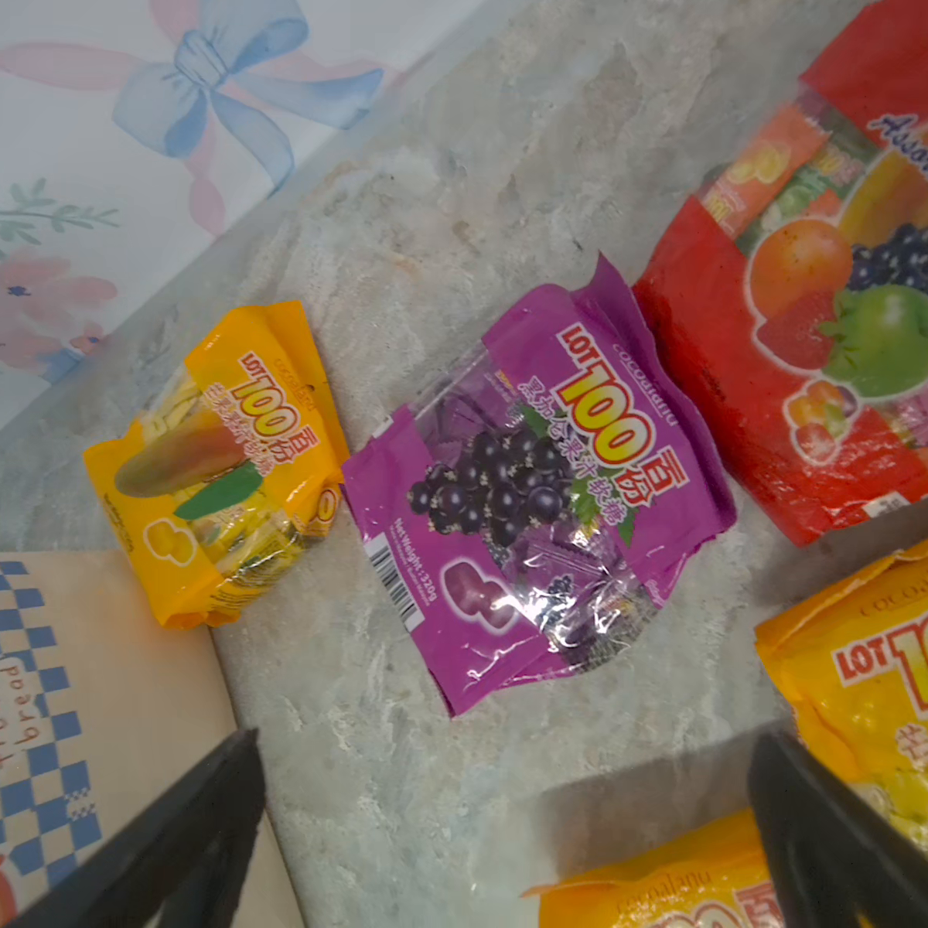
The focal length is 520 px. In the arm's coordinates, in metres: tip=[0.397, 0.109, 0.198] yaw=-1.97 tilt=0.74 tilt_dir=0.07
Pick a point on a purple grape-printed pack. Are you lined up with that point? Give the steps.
Purple grape-printed pack: at (540, 497)
Spot straight below the gripper: (658, 637)
Offset right in the image ≈ -0.041 m
Offset up in the image ≈ 0.062 m
Image right, in the arm's axes = (cos(yaw), sin(yaw)) = (cos(-1.97), sin(-1.97)) = (-0.389, -0.921)
Image up, in the arm's axes = (-sin(yaw), cos(yaw)) = (0.921, -0.389)
Move = offset right × image right + offset up × image up = -0.041 × (-0.389, -0.921) + 0.062 × (0.921, -0.389) = (0.073, 0.014) m
Goal = tip + move = (0.397, 0.109) + (0.073, 0.014) = (0.470, 0.123) m
Length of the move = √(0.073² + 0.014²) = 0.074 m
Lined up (within 0.02 m)? 0.074 ≥ 0.02, so no
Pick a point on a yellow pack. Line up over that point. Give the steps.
Yellow pack: at (220, 475)
Spot straight below the gripper: (658, 637)
Offset right in the image ≈ -0.255 m
Offset up in the image ≈ 0.085 m
Image right, in the arm's axes = (cos(yaw), sin(yaw)) = (cos(-1.97), sin(-1.97)) = (-0.389, -0.921)
Image up, in the arm's axes = (-sin(yaw), cos(yaw)) = (0.921, -0.389)
Move = offset right × image right + offset up × image up = -0.255 × (-0.389, -0.921) + 0.085 × (0.921, -0.389) = (0.177, 0.202) m
Goal = tip + move = (0.397, 0.109) + (0.177, 0.202) = (0.574, 0.311) m
Length of the move = √(0.177² + 0.202²) = 0.269 m
Lined up before the move (within 0.02 m)? 0.269 ≥ 0.02, so no
